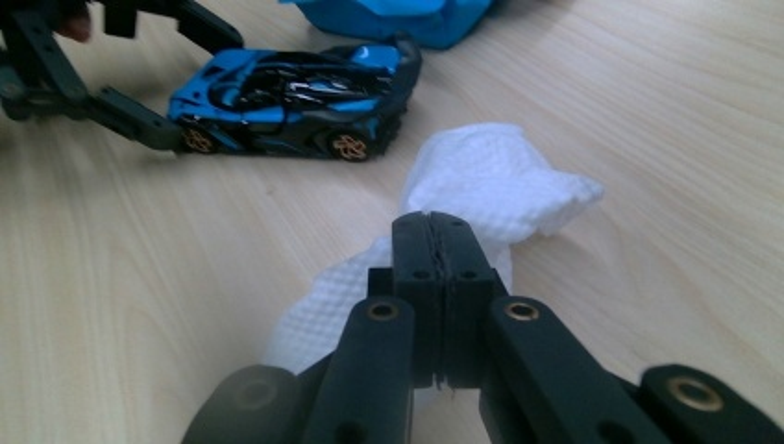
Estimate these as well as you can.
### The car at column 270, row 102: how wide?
Approximately 0.056 metres.

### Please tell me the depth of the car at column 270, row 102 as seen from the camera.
Approximately 0.201 metres.

